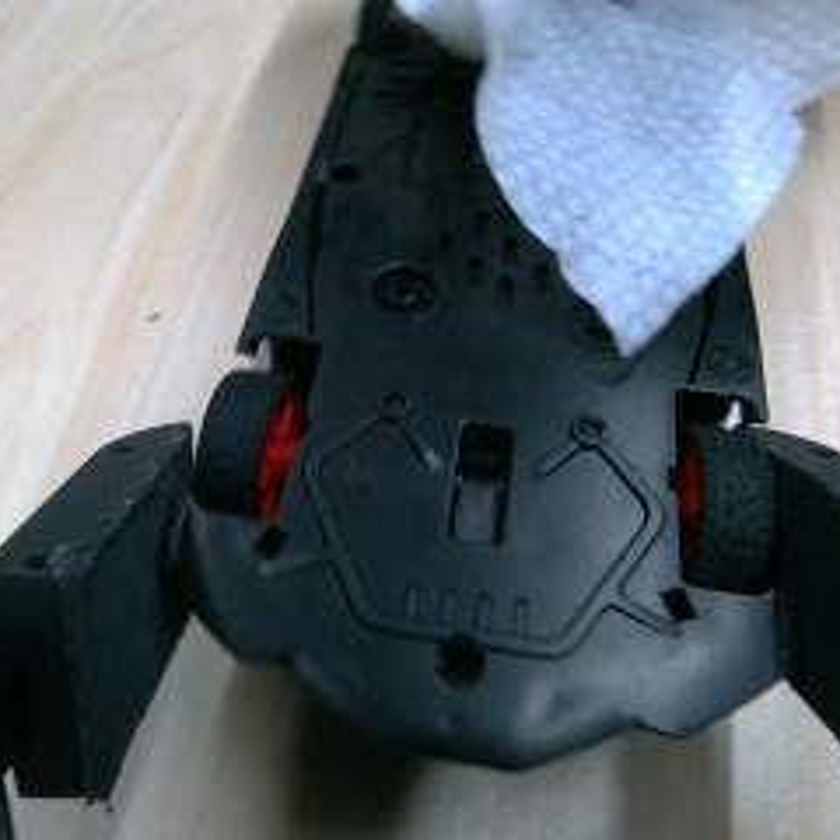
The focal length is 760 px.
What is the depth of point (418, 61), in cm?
11.5
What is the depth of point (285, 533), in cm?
7.8
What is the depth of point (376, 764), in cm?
10.4
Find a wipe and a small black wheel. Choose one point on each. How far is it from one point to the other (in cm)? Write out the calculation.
Wipe: pixel (642, 92), depth: about 10.1 cm
Small black wheel: pixel (722, 477), depth: about 8.0 cm
Offset in the image plane: about 5.0 cm
Depth offset = 10.1 - 8.0 = 2.1 cm
Total distance = sqrt(offset in the image plane^2 + depth offset^2) = sqrt(5.0^2 + 2.1^2) = 5.4 cm
